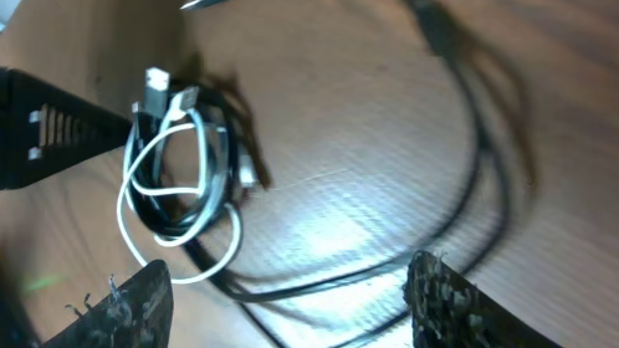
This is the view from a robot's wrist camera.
[request] what depth is pixel (245, 318) at
A) 24.3 cm
B) 39.5 cm
[reply] A) 24.3 cm
[request] Let me know the depth of pixel (296, 179).
A) 34.3 cm
B) 22.1 cm
C) 53.3 cm
D) 82.8 cm
[reply] B) 22.1 cm
[request] Can you measure pixel (238, 159) to pixel (296, 179)?
A) 0.8 cm
B) 2.3 cm
C) 1.4 cm
D) 3.9 cm
[reply] D) 3.9 cm
[request] depth of pixel (107, 274) relative to pixel (377, 297), how much more
A) 3.5 cm
B) 6.1 cm
C) 10.5 cm
[reply] C) 10.5 cm
[request] What's the camera depth reading for pixel (238, 159)?
A) 23.5 cm
B) 37.1 cm
[reply] A) 23.5 cm
[request] Let me know the depth of pixel (306, 333).
A) 22.3 cm
B) 9.0 cm
C) 14.2 cm
[reply] A) 22.3 cm
[request] How far away does pixel (434, 72) sit from the point where this was shot?
A) 65.8 cm
B) 18.3 cm
C) 34.7 cm
D) 9.6 cm
[reply] B) 18.3 cm
[request] If I drew a straight line from pixel (377, 297) to pixel (245, 318), how long would it be?
A) 5.2 cm
B) 8.6 cm
[reply] B) 8.6 cm
